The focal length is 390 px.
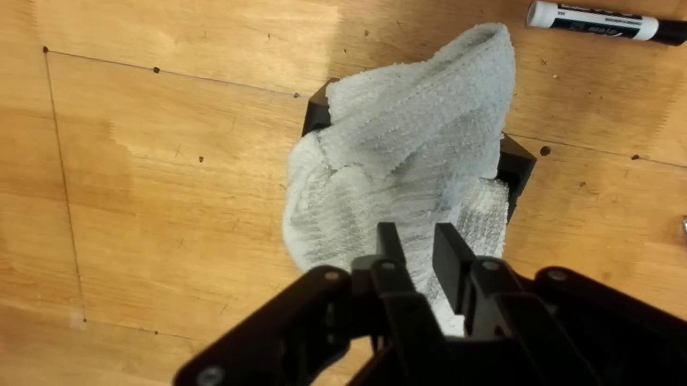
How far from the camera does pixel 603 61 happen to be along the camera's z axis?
1.052 ft

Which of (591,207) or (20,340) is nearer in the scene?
(591,207)

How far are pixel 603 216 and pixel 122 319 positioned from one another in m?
0.53

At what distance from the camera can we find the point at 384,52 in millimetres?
332

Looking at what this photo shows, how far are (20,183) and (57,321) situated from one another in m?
0.18

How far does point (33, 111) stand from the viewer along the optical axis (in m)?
0.38

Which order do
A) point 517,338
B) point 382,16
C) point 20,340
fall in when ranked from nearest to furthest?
1. point 517,338
2. point 382,16
3. point 20,340

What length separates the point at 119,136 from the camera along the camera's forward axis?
14.92 inches

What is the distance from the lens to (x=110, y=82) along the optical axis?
1.184ft

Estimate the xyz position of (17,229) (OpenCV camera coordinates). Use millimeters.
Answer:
(-356, 38, 429)

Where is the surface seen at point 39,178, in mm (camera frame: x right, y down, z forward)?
(-312, -17, 404)

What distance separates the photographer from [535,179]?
0.36 meters

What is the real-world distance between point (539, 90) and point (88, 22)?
392mm

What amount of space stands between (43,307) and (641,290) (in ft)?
2.16

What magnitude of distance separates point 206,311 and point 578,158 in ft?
1.35

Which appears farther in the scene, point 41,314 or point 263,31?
point 41,314

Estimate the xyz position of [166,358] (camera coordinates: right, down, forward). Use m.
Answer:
(-0.218, 0.200, 0.481)

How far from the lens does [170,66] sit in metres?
0.35

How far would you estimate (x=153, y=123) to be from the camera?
37.1 cm

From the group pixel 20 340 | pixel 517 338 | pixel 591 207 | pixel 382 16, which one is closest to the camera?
pixel 517 338

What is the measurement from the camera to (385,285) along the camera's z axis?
105 mm

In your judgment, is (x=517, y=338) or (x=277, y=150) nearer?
(x=517, y=338)

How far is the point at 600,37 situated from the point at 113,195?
46.7cm
